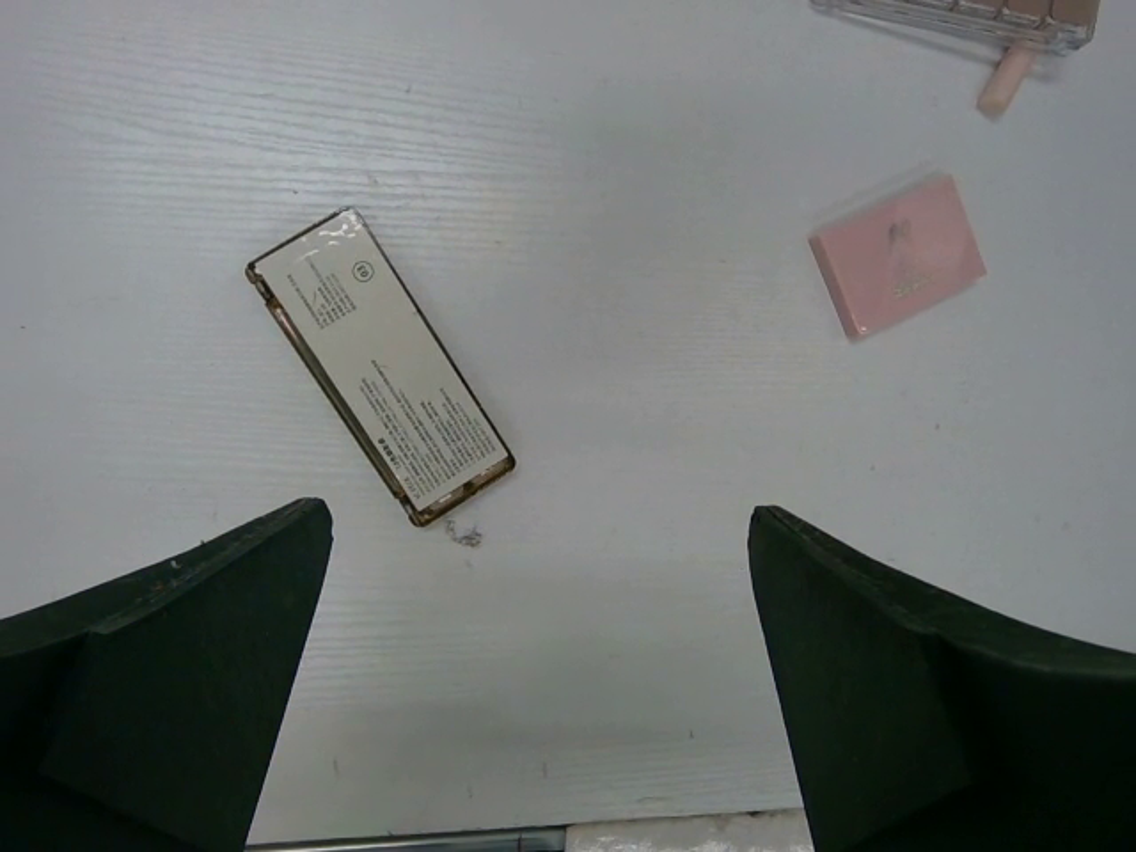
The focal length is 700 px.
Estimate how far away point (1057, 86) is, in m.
0.34
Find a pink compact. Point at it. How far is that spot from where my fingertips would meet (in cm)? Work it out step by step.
Where the fingertips would meet: at (535, 515), depth ≈ 14.9 cm
Pink compact: at (900, 256), depth ≈ 32.1 cm
Ahead = object depth - fingertip depth = 32.1 - 14.9 = 17.2 cm
Right of the fingertips ≈ 16.4 cm
Down from the fingertips ≈ -10.1 cm
Total distance = √(ahead² + right² + down²) = √(17.2² + 16.4² + (-10.1)²) = 25.8 cm
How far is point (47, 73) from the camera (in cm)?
26.9
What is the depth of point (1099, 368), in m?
0.35
